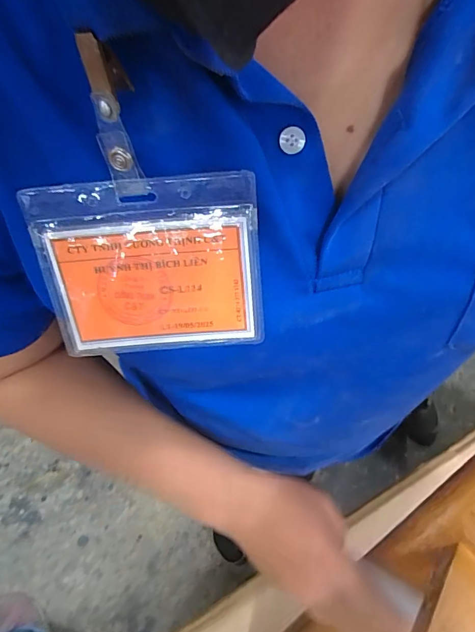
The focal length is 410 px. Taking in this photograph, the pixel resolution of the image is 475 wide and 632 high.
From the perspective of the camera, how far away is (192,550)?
3.759 feet

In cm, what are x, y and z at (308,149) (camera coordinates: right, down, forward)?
(3.2, -7.6, 18.5)

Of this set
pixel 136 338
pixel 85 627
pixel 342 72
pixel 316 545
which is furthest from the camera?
pixel 85 627

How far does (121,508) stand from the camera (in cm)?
120.4

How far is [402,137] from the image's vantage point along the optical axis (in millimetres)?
160

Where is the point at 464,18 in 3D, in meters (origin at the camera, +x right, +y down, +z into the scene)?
(0.081, -0.107, 0.146)

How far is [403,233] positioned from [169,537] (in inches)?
48.15

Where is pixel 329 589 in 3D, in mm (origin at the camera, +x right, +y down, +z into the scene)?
(65, 194, 288)

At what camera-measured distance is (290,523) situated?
29.9 centimetres

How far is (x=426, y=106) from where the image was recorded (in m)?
0.155

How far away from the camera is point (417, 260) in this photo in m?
0.200

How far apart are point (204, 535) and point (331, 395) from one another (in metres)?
1.059

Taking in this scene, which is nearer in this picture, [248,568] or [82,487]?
[248,568]

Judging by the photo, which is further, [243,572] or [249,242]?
[243,572]

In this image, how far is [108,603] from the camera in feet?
3.552

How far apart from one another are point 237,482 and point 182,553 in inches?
39.53

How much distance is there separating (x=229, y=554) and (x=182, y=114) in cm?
118.7

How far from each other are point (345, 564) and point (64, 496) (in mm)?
1173

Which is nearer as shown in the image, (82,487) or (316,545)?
(316,545)

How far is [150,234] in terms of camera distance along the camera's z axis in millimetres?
184

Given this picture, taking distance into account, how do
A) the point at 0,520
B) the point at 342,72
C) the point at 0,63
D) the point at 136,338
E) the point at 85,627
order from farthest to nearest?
the point at 0,520 → the point at 85,627 → the point at 136,338 → the point at 342,72 → the point at 0,63

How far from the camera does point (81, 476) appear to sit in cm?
125.7
